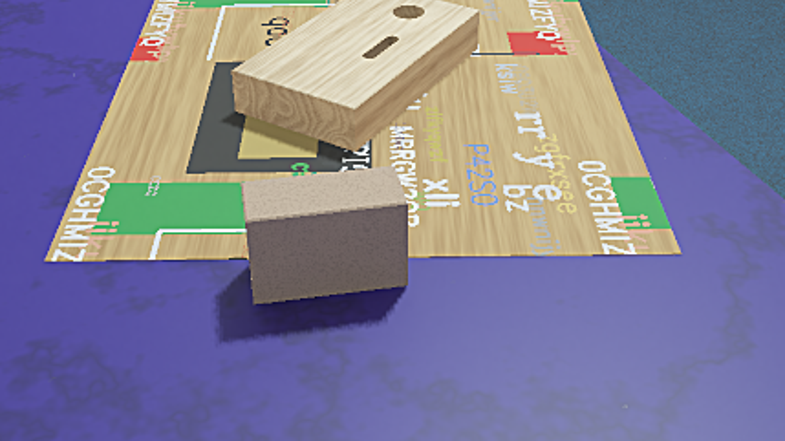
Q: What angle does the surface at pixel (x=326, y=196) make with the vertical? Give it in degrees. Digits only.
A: 90
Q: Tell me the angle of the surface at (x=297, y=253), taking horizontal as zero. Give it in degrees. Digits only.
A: 90
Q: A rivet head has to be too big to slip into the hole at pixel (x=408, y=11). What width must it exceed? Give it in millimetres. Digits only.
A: 20
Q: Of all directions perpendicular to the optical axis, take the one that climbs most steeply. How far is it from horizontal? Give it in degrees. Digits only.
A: 53
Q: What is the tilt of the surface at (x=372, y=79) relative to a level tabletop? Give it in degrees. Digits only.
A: 1
